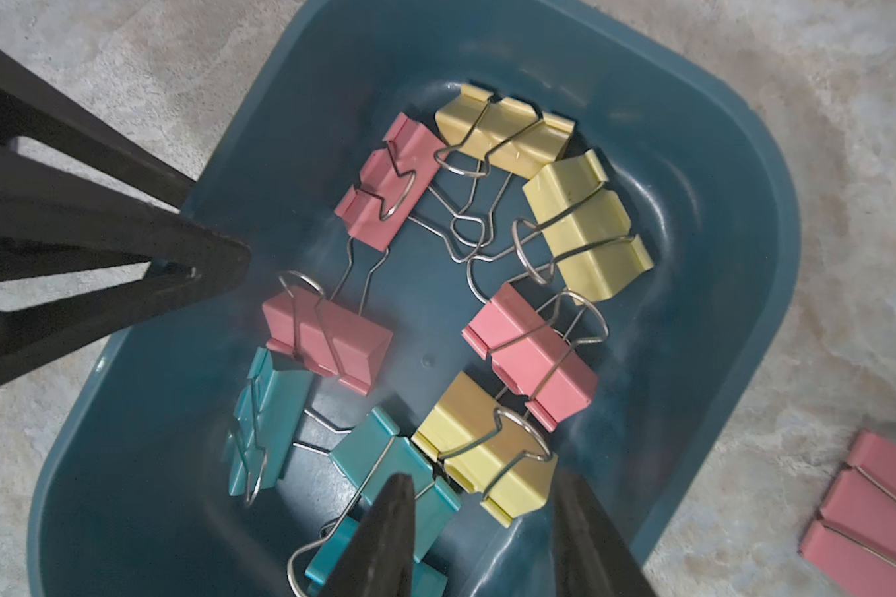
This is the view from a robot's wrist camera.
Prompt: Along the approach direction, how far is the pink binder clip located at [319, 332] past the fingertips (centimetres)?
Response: 8.0 centimetres.

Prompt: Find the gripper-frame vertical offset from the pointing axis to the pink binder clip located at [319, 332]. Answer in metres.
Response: Down by 0.022 metres.

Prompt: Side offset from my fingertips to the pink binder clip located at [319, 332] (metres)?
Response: Left by 0.066 metres.

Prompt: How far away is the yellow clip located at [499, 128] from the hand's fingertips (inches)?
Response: 4.7 inches.

